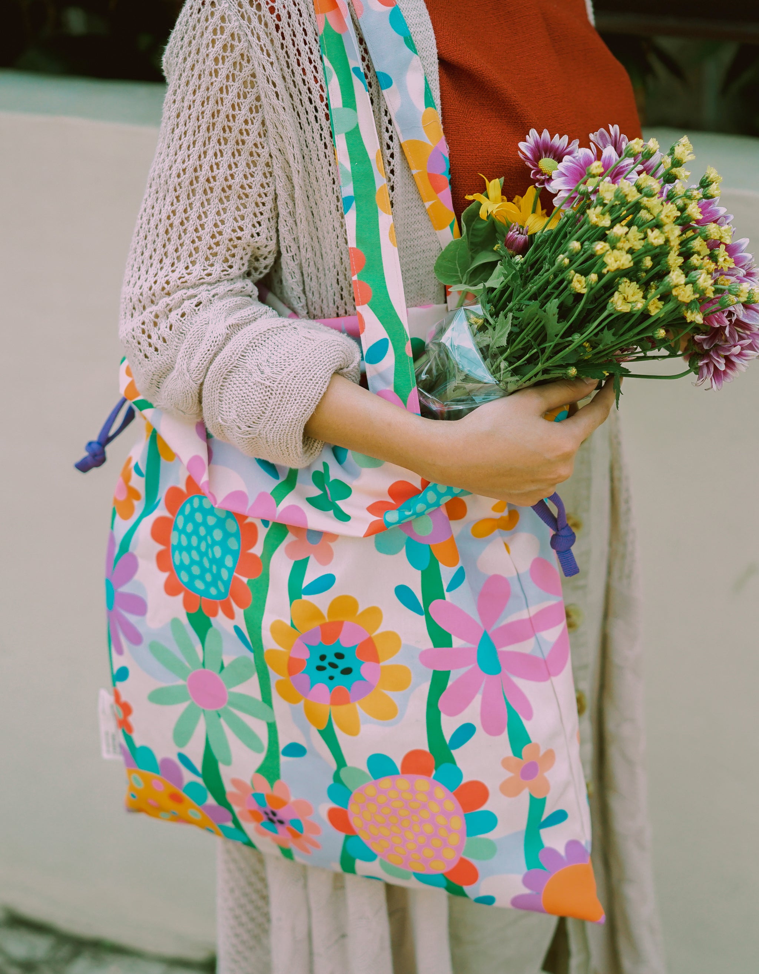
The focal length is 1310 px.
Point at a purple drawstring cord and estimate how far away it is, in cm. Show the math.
Pixel: (560, 533)
Edge pixels: (547, 498), (573, 574)
Size in pixels = sqrt((573 - 547)^2 + (574 - 498)^2) = 80 px
True size: about 6.5 cm
Depth = focal length * true size / size in pixels = 1310 * 6.5 / 80 = 106.4 cm
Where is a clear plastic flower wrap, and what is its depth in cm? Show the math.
Pixel: (454, 368)
Edge pixels: (450, 419), (461, 308)
Size in pixels = sqrt((461 - 450)^2 + (419 - 308)^2) = 112 px
True size: about 8.6 cm
Depth = focal length * true size / size in pixels = 1310 * 8.6 / 112 = 100.6 cm
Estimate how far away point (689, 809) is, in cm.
168.7
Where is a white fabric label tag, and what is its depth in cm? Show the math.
Pixel: (108, 727)
Edge pixels: (103, 690), (112, 760)
Size in pixels = sqrt((112 - 103)^2 + (760 - 690)^2) = 71 px
True size: about 7.1 cm
Depth = focal length * true size / size in pixels = 1310 * 7.1 / 71 = 131.0 cm
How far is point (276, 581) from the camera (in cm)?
108.6
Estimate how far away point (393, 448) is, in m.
0.984
